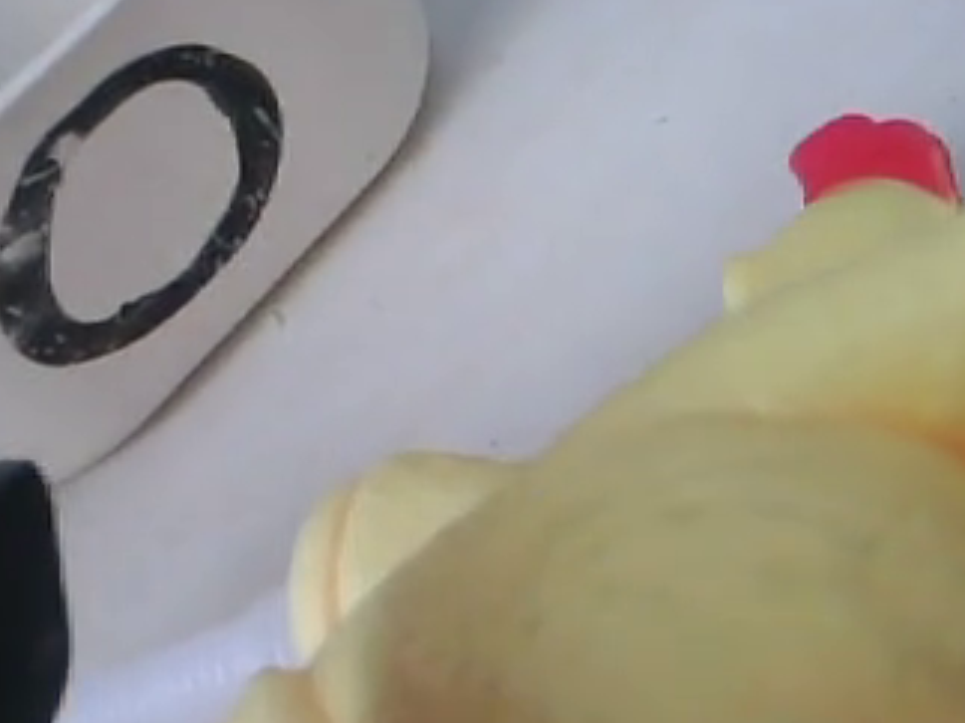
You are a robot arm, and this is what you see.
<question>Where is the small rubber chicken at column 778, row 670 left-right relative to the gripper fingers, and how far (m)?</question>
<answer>right: 0.009</answer>
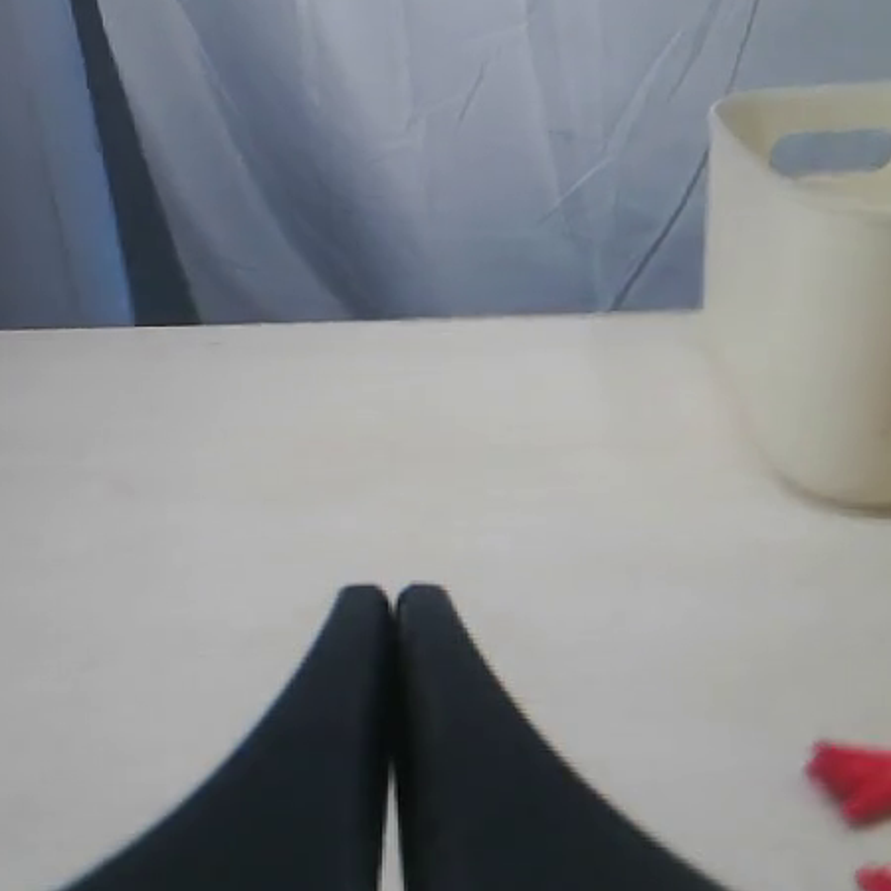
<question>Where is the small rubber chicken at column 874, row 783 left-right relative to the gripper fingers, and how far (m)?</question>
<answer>right: 0.161</answer>
